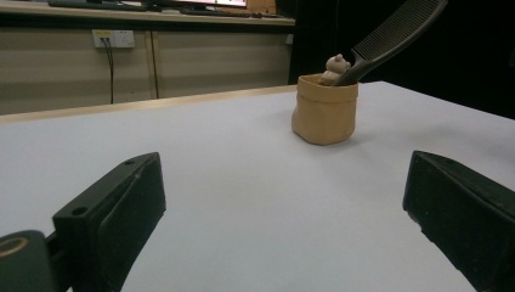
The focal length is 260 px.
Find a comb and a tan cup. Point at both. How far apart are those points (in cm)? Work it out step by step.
Comb: pixel (417, 13), depth ≈ 29.9 cm
Tan cup: pixel (324, 112), depth ≈ 31.9 cm
Gap in the image plane ≈ 15.0 cm
Depth gap = 31.9 - 29.9 = 2.0 cm
Straight-line distance = √(gap in the image plane² + depth gap²) = √(15.0² + 2.0²) = 15.1 cm
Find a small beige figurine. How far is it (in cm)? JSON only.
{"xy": [337, 65], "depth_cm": 34.2}
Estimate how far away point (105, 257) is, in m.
0.061
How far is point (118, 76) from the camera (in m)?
1.341
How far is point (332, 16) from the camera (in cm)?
134.1
